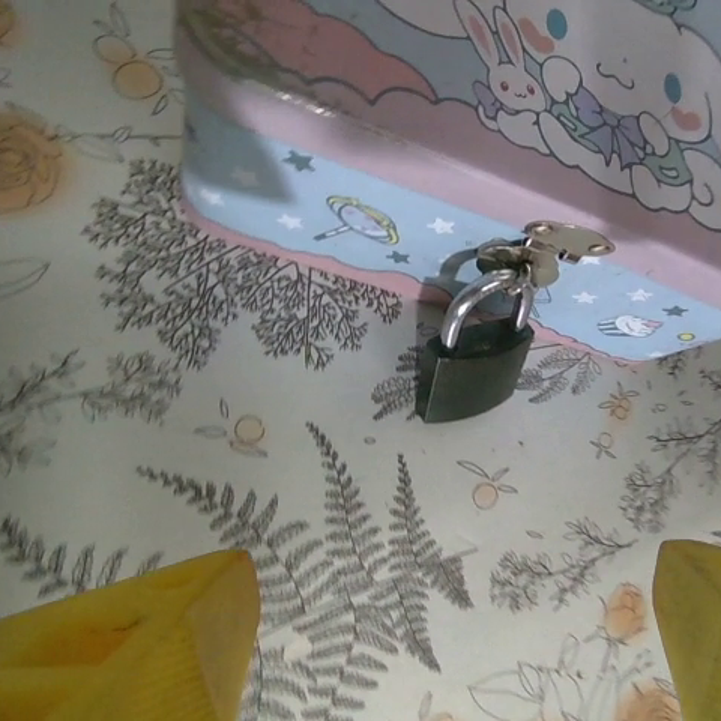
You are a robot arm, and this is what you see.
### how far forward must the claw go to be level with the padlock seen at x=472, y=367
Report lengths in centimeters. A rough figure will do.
7 centimeters

